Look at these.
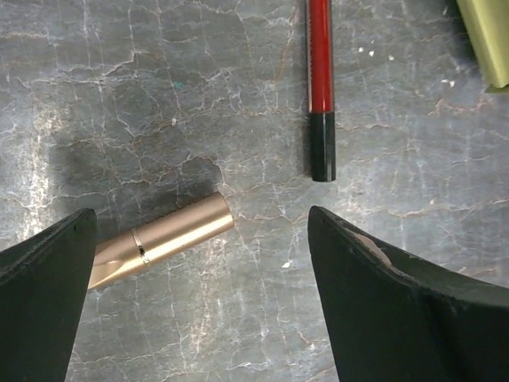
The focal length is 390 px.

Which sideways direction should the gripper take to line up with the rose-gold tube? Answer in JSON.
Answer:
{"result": "left"}
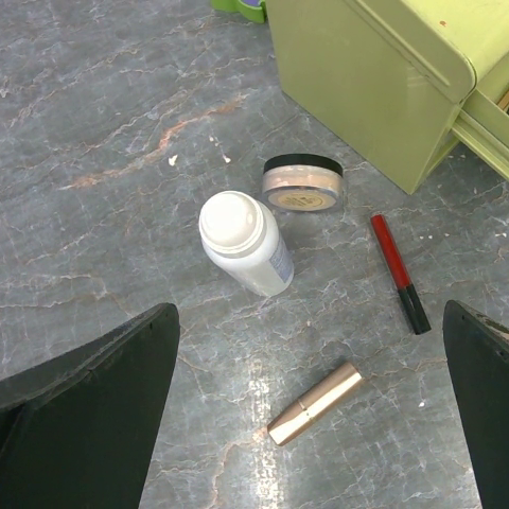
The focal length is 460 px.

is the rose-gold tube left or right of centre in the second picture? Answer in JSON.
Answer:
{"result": "right"}
